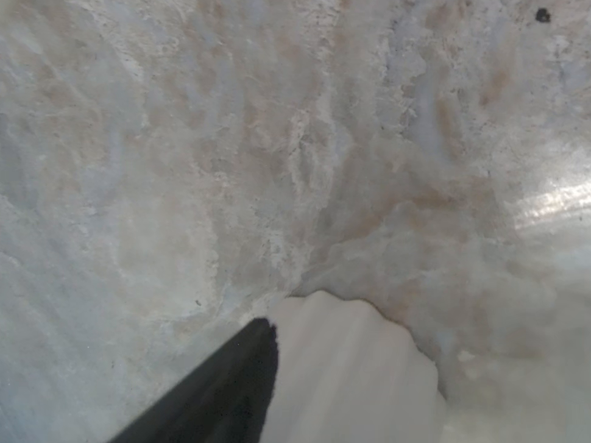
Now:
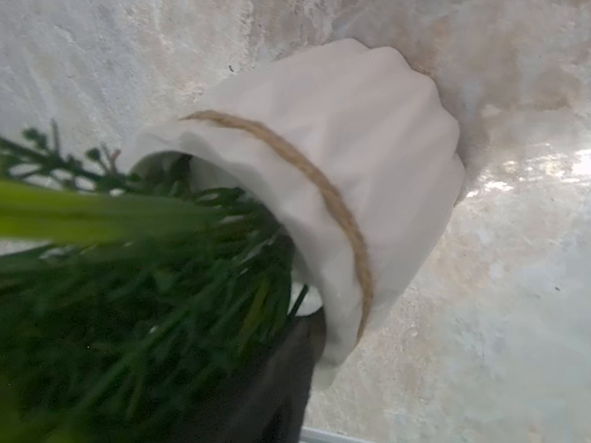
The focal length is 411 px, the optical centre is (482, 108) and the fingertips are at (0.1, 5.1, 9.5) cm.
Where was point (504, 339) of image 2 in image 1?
out of view
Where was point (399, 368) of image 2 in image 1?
out of view
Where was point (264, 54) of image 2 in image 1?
[233, 294]
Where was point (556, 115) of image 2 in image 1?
[530, 364]
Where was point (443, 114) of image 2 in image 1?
[421, 359]
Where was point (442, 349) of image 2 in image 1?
out of view
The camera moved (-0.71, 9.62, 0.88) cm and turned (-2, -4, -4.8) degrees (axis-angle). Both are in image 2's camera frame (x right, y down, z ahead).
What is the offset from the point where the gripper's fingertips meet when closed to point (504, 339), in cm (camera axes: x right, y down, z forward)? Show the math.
Match in image 1: out of view, so can't triangulate
Depth by eye ≈ 22.8 cm
Right of the camera ≈ 1.2 cm
Down from the camera ≈ 11.9 cm
From the fingertips = (right, down, depth) - fingertips = (1.2, 11.9, 22.8) - (0.1, 5.1, 9.5) = (1.1, 6.8, 13.3) cm
Between the fingers? no
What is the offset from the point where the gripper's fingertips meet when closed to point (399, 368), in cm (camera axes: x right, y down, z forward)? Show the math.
Match in image 1: out of view, so can't triangulate
Depth by eye ≈ 26.7 cm
Right of the camera ≈ -5.3 cm
Down from the camera ≈ 15.7 cm
From the fingertips = (right, down, depth) - fingertips = (-5.3, 15.7, 26.7) - (0.1, 5.1, 9.5) = (-5.4, 10.6, 17.2) cm
Between the fingers? no
